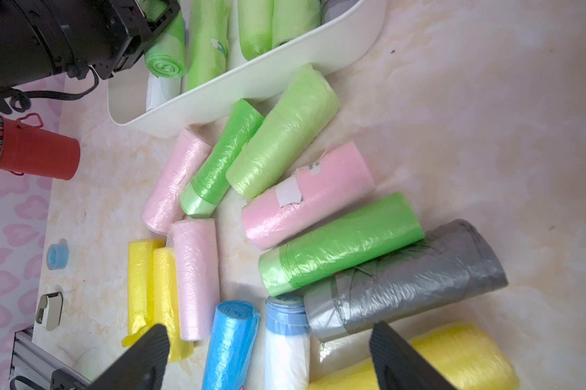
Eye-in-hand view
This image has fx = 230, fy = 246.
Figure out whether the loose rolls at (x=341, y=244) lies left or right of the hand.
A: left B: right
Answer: B: right
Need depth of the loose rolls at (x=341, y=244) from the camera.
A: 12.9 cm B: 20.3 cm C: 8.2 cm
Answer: B: 20.3 cm
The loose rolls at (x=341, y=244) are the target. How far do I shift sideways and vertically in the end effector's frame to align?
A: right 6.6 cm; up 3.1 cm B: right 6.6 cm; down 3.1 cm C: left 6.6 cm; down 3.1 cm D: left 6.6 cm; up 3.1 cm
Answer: B: right 6.6 cm; down 3.1 cm
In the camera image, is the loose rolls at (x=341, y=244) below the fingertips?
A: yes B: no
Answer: B: no
